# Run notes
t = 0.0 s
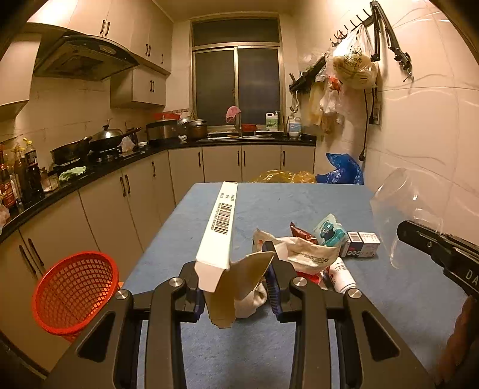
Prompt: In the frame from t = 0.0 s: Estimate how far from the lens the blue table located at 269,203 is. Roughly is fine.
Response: Around 19 inches.

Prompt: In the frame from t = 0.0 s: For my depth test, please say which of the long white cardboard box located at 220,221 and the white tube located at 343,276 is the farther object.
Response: The white tube.

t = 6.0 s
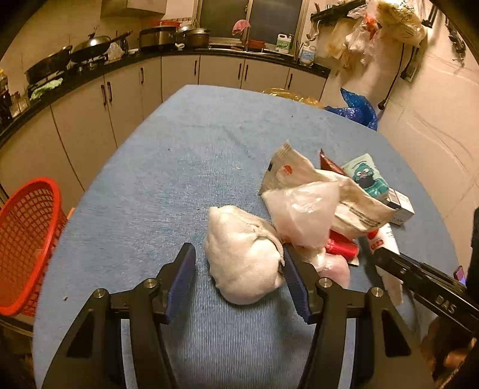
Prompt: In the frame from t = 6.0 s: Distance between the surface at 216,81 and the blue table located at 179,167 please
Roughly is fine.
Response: Around 56 inches.

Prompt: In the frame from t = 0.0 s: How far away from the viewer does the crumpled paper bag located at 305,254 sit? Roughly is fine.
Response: Around 9 inches.

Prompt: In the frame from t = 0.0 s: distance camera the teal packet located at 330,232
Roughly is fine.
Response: Around 12 inches.

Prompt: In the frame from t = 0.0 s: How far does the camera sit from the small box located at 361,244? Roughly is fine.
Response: Around 10 inches.

